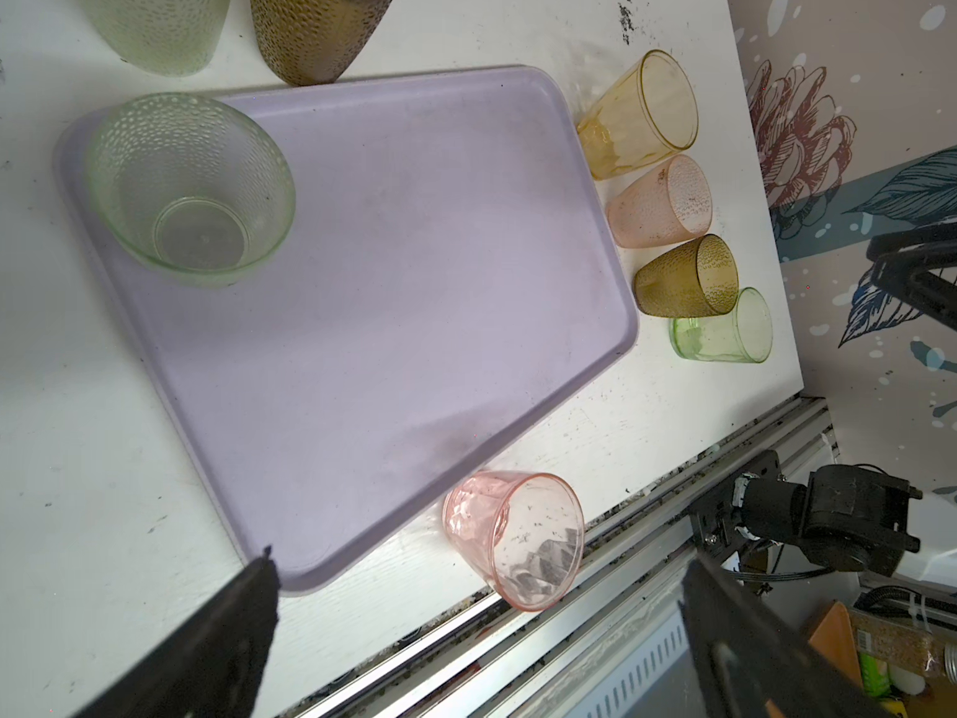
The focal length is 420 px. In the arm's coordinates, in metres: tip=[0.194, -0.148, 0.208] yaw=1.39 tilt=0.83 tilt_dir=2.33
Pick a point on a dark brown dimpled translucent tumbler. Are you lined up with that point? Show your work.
Dark brown dimpled translucent tumbler: pixel (318, 13)
Where the gripper would land if lowered vertically: (302, 476)
Gap right in the picture ~ -0.021 m, ignoring height (the point only appears right of the landing spot because of the viewpoint)
Gap up in the picture ~ 0.224 m
Picture right, in the arm's axes = (cos(yaw), sin(yaw)) = (cos(1.39), sin(1.39)) = (0.180, 0.984)
Picture up, in the arm's axes = (-sin(yaw), cos(yaw)) = (-0.984, 0.180)
Move = gap right * picture right + gap up * picture up = -0.021 * (0.180, 0.984) + 0.224 * (-0.984, 0.180) = (-0.224, 0.020) m
New position = tip + move = (0.194, -0.148) + (-0.224, 0.020) = (-0.030, -0.128) m
Distance to move = sqrt((-0.224)**2 + 0.020**2) = 0.225 m
Lined up (within 0.02 m)? 0.225 >= 0.02, so no
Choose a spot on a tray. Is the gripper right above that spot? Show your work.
Tray: pixel (438, 305)
Where the gripper would land if lowered vertically: (302, 476)
Gap right in the picture ~ 0.091 m
Gap up in the picture ~ 0.111 m
Picture right, in the arm's axes = (cos(yaw), sin(yaw)) = (cos(1.39), sin(1.39)) = (0.180, 0.984)
Picture up, in the arm's axes = (-sin(yaw), cos(yaw)) = (-0.984, 0.180)
Move = gap right * picture right + gap up * picture up = 0.091 * (0.180, 0.984) + 0.111 * (-0.984, 0.180) = (-0.093, 0.110) m
New position = tip + move = (0.194, -0.148) + (-0.093, 0.110) = (0.101, -0.038) m
Distance to move = sqrt((-0.093)**2 + 0.110**2) = 0.144 m
Lined up (within 0.02 m)? 0.144 >= 0.02, so no
